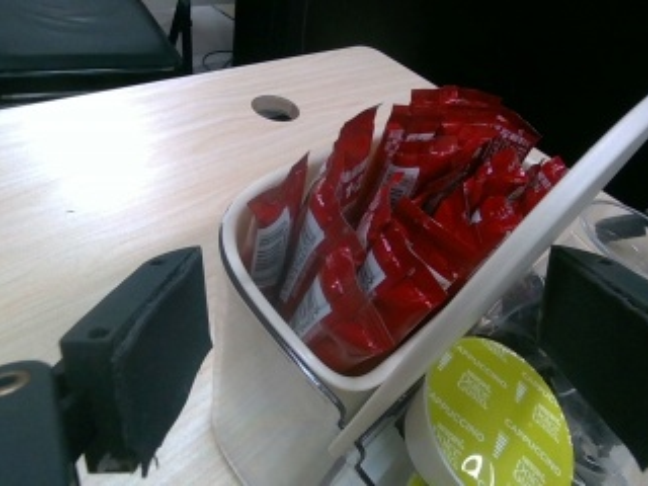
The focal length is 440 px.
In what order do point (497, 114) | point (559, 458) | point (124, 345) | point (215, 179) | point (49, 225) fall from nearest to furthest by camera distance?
point (124, 345) < point (559, 458) < point (497, 114) < point (49, 225) < point (215, 179)

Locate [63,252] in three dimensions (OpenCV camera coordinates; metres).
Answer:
(-0.160, 0.006, 0.272)

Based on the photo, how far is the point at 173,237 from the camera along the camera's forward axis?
30.0 cm

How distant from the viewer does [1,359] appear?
22.1 cm

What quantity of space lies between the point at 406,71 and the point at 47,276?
0.50 meters

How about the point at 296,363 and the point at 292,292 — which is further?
the point at 292,292

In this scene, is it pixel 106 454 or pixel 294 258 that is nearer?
pixel 106 454

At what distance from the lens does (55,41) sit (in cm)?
86.3

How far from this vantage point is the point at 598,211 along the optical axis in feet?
0.90

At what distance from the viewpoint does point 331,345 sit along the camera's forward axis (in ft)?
0.36

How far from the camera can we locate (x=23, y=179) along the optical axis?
30.5 centimetres

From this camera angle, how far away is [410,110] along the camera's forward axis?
0.549 ft

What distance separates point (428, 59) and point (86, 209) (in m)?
0.97

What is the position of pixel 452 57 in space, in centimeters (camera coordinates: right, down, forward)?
(29.8, -42.8, 100.9)

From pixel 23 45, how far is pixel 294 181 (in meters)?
0.97

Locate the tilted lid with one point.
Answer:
(549,213)

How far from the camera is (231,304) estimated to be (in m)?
0.13

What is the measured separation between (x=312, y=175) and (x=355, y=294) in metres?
0.05
